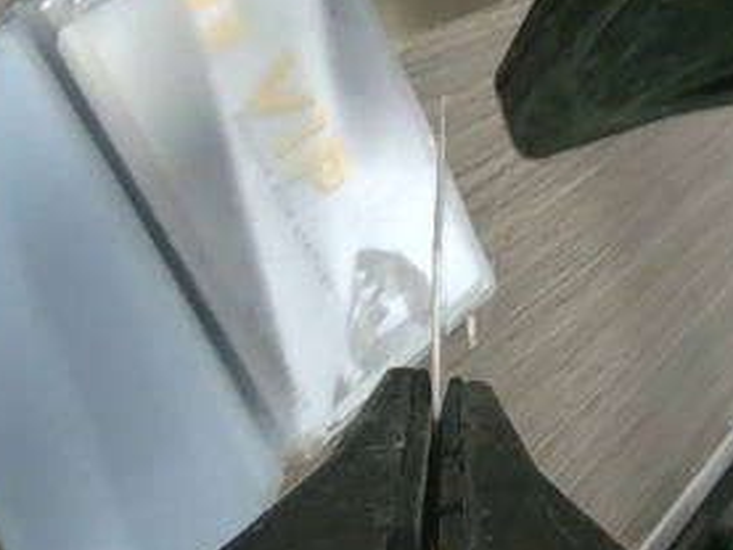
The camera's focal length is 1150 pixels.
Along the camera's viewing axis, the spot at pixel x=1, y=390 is 15.6cm out.
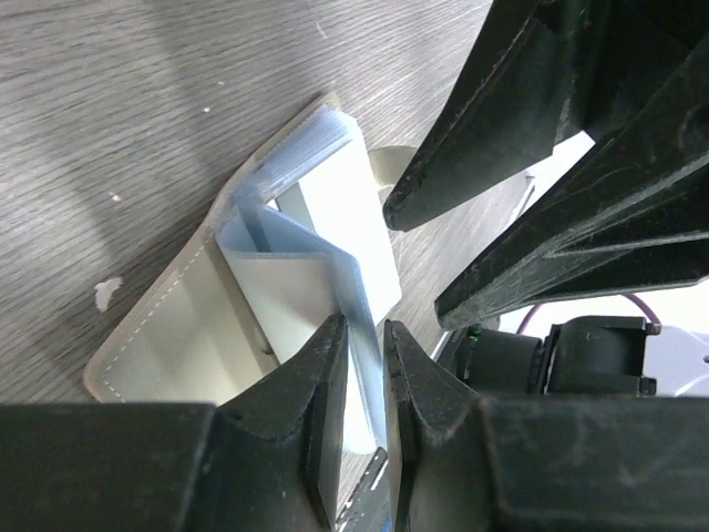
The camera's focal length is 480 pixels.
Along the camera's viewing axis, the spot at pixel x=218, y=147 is 16.8cm out.
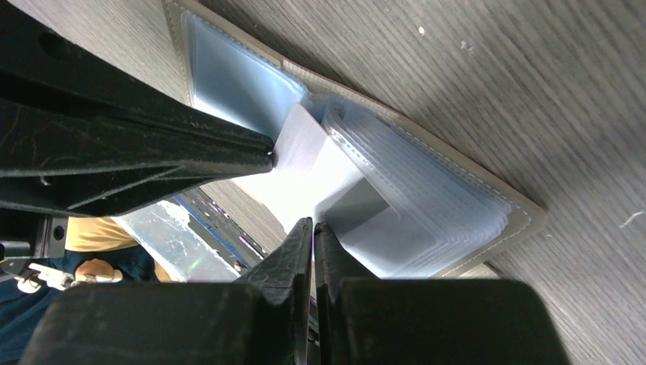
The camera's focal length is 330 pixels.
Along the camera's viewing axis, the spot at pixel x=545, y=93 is 8.2cm out.
